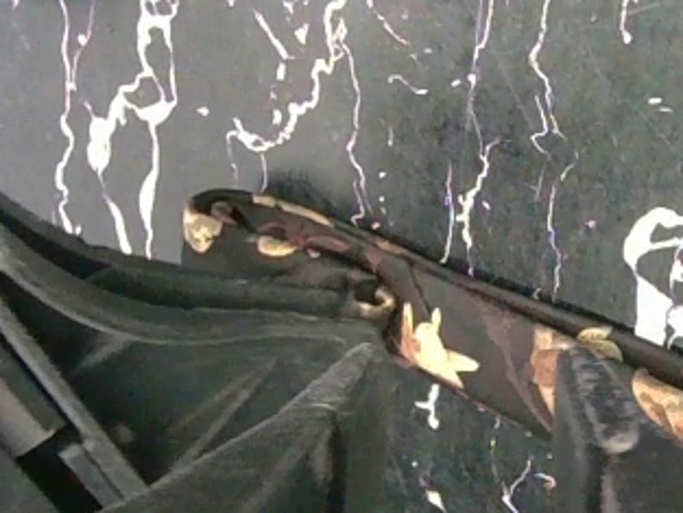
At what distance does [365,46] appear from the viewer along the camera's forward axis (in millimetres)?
285

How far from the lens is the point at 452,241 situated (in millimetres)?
284

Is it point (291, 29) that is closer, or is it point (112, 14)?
point (291, 29)

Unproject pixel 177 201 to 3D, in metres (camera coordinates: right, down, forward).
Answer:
(-0.056, -0.019, 0.353)

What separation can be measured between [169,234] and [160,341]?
139 millimetres

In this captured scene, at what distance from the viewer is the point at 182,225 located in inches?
13.99

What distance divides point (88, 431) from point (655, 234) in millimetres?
146

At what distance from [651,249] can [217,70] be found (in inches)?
6.21

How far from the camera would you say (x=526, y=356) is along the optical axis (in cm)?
26.2

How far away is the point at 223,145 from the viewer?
33.2 cm

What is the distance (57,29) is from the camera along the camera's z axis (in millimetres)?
367

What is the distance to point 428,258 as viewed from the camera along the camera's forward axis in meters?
0.290

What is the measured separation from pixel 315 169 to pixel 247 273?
0.040 metres

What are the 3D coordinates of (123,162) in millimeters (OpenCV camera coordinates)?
(-77, -34, 365)

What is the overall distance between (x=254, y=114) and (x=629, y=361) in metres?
0.146

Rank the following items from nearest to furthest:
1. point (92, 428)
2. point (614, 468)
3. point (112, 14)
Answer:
point (614, 468), point (92, 428), point (112, 14)

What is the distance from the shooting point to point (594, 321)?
259mm

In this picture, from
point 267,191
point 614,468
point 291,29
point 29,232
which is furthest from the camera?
point 267,191

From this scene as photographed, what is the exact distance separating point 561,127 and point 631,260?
0.134 ft

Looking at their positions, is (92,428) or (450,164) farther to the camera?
(450,164)

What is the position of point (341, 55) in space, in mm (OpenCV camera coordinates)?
(1, -61, 291)

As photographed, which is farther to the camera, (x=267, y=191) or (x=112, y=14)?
(x=112, y=14)

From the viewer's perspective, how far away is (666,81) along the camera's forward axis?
9.03 inches
